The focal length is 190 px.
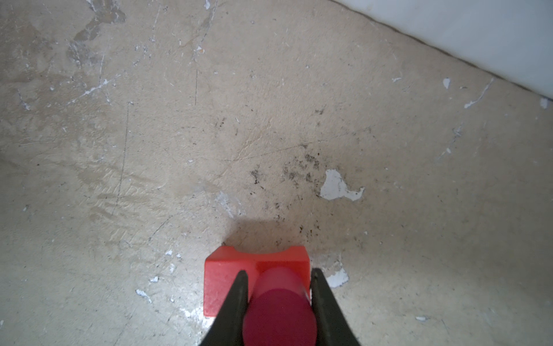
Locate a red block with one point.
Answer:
[231, 278]

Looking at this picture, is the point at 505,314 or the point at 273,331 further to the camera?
the point at 505,314

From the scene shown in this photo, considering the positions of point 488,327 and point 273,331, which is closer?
point 273,331

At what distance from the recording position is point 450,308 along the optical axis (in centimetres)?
13.4

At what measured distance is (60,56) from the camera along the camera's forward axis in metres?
0.153

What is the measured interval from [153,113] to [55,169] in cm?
8.4

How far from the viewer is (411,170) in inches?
5.56

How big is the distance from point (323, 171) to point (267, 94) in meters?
0.068

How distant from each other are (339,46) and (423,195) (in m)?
0.121

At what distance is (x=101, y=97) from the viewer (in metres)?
0.150

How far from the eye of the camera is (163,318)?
137mm

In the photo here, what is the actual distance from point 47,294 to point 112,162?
99mm

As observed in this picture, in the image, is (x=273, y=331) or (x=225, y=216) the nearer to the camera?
(x=273, y=331)

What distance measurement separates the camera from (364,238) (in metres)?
0.138

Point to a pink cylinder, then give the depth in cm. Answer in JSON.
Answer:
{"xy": [280, 312], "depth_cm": 7.1}

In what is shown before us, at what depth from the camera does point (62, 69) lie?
0.152 metres

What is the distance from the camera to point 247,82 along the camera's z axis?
0.148 metres

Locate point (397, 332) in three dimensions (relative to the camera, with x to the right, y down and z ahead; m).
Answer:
(0.084, 0.103, 0.134)

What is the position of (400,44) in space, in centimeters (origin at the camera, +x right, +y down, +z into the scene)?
(9.5, -9.1, 14.8)
